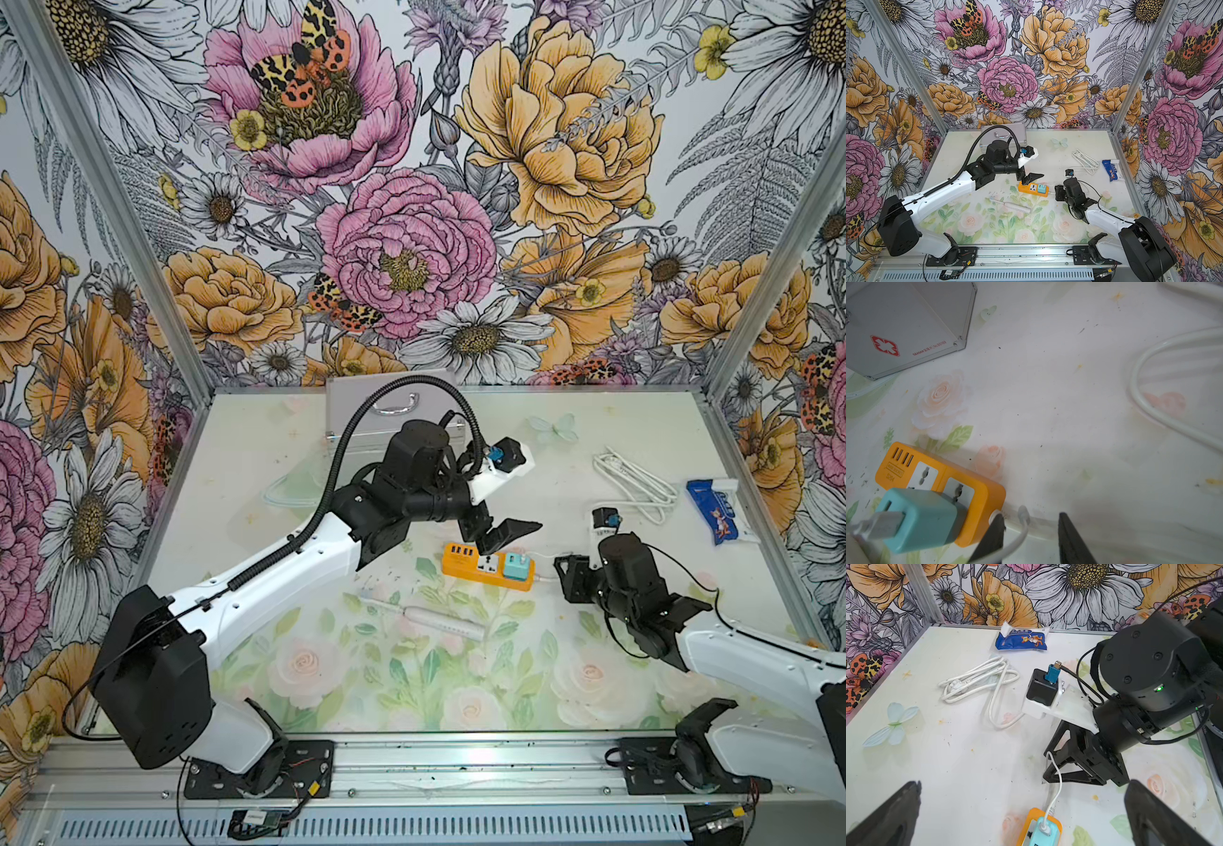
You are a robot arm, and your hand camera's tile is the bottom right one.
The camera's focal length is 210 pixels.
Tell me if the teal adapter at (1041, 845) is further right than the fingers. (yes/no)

Yes.

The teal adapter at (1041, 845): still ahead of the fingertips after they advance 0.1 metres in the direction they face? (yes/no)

No.

